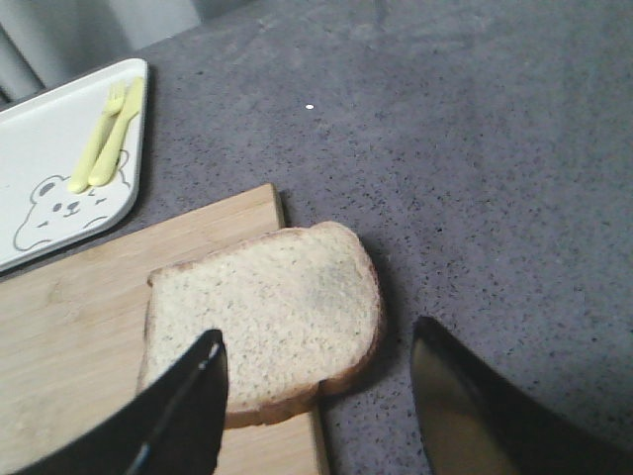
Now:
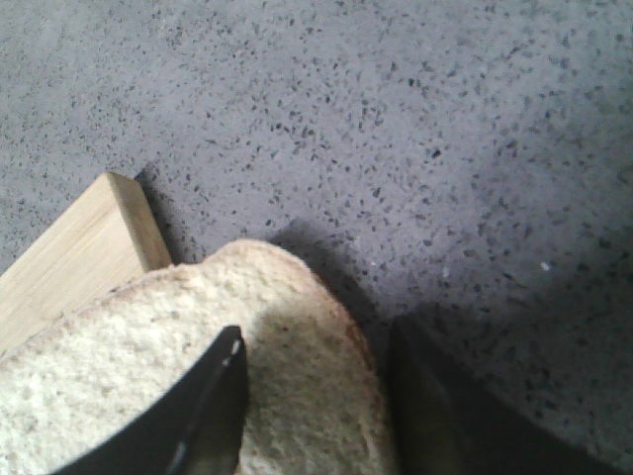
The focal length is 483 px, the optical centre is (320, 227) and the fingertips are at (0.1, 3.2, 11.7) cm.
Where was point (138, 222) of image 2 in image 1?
[279, 212]
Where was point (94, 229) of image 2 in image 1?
[256, 207]
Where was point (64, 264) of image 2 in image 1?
[232, 218]
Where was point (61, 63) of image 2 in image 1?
[247, 121]
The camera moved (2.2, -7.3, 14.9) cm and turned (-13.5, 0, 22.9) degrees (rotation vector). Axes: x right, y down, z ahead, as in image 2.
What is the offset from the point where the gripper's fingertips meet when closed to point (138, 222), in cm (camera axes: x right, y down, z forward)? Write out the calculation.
Same point in image 1: (279, 212)
Lens distortion: small
Without the rotation = (279, 212) rotated by (13.5, 0, -22.9) degrees = (252, 116)
Disparity in x = 252 - 138 = 114 px
Pixels from centre = 252 - 320 = -68 px
Depth = (focal length * move right - pixels from centre * move ahead) / disparity = (483 * 2.2 - (-68) * 14.9) / 114 = (1062.6 - (-1013.2)) / 114 = 2075.8 / 114 = 18.2 cm
Right of the camera = (x - centre x) * depth / focal length = (138 - 320) * 18.2 / 483 = -6.9 cm
Down from the camera = (y - centre y) * depth / focal length = (222 - 227) * 18.2 / 483 = -0.2 cm
Offset = (right, down, depth) - fingertips = (-6.9, -0.2, 18.2) - (0.1, 3.2, 11.7) = (-7.0, -3.4, 6.5) cm
Between the fingers? no
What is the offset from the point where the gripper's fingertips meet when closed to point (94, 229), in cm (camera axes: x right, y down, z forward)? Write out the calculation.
Same point in image 1: (256, 207)
Lens distortion: small
Without the rotation = (256, 207) rotated by (13.5, 0, -22.9) degrees = (228, 121)
Disparity in x = 228 - 94 = 134 px
Pixels from centre = 228 - 320 = -92 px
Depth = (focal length * move right - pixels from centre * move ahead) / disparity = (483 * 2.2 - (-92) * 14.9) / 134 = (1062.6 - (-1370.8)) / 134 = 2433.4 / 134 = 18.2 cm
Right of the camera = (x - centre x) * depth / focal length = (94 - 320) * 18.2 / 483 = -8.5 cm
Down from the camera = (y - centre y) * depth / focal length = (229 - 227) * 18.2 / 483 = 0.1 cm
Offset = (right, down, depth) - fingertips = (-8.5, 0.1, 18.2) - (0.1, 3.2, 11.7) = (-8.6, -3.1, 6.5) cm
Between the fingers? no
